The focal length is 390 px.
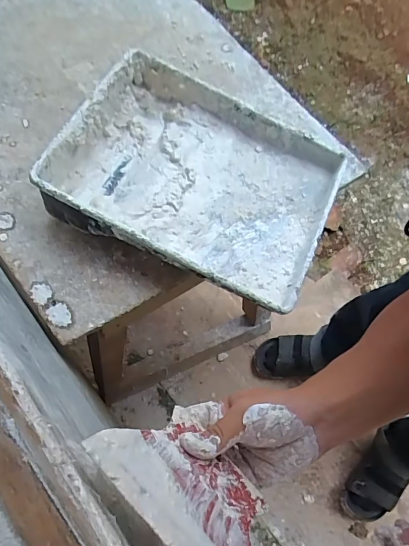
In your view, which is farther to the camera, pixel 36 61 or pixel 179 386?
pixel 179 386

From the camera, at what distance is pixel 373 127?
167.1 centimetres

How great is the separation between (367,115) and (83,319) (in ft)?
5.191

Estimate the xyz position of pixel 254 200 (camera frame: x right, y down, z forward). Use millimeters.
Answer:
(69, -95, 593)

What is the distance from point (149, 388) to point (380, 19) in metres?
1.928

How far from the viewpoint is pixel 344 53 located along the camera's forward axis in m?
1.876

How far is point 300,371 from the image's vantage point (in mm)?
993

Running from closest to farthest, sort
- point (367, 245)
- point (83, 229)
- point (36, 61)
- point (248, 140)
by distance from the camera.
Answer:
1. point (83, 229)
2. point (248, 140)
3. point (36, 61)
4. point (367, 245)

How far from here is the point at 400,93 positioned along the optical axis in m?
1.776

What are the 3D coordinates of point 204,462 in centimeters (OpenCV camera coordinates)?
(0.0, 13.3, 25.5)

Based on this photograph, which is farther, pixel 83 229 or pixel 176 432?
pixel 83 229

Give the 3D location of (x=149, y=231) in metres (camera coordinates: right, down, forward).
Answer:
(-0.074, -0.048, 0.529)

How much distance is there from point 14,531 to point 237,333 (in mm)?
929

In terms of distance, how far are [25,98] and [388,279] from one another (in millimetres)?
1177

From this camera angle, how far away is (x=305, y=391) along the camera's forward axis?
305 millimetres

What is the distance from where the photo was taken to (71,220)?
0.519 metres

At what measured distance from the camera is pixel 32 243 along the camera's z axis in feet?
1.739

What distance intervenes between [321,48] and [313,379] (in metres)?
1.909

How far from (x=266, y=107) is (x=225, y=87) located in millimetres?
81

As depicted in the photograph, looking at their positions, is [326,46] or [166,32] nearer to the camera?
[166,32]

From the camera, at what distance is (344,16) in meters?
1.976

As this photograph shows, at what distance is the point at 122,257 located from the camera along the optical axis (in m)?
0.535

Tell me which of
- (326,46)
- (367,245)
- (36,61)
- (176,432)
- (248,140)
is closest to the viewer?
(176,432)
